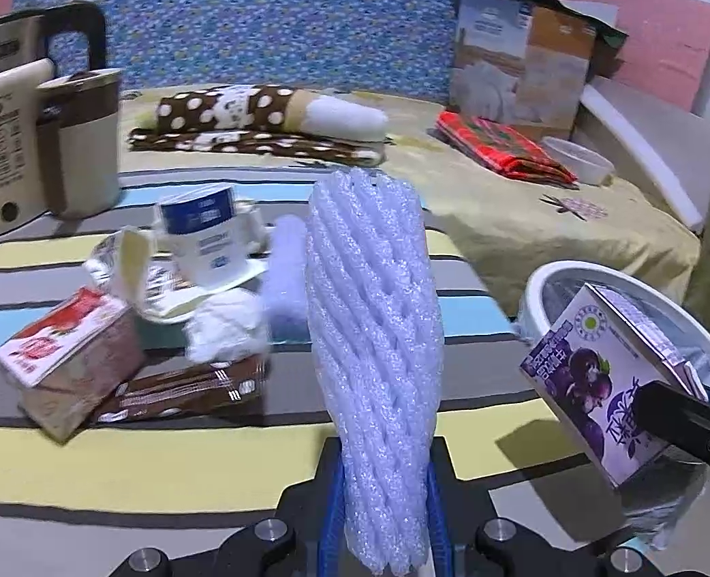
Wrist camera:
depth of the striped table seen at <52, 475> Close to 6 inches.
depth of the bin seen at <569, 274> Close to 15 inches.
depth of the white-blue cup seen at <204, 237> Close to 9 inches.
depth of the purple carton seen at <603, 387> Close to 6 inches.
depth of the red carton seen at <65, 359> Close to 6 inches.
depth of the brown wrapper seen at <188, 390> Close to 7 inches.
